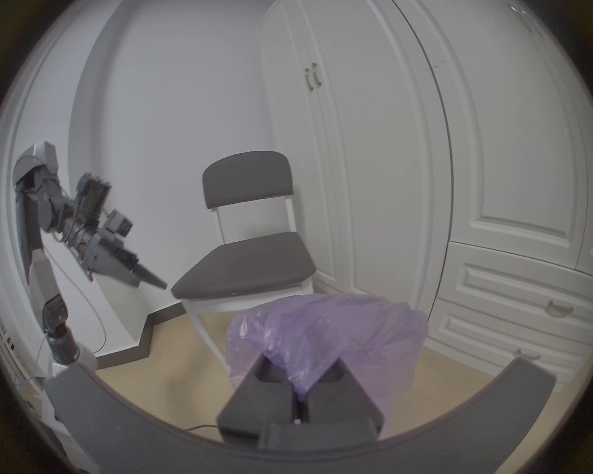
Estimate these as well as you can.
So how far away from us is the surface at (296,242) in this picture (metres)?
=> 0.542 m
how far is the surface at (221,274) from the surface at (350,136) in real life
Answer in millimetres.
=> 569 mm
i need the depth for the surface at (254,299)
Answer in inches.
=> 14.5 in
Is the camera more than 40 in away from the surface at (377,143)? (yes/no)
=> No
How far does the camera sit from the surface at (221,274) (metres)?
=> 0.388 m
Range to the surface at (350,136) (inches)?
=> 17.8 in
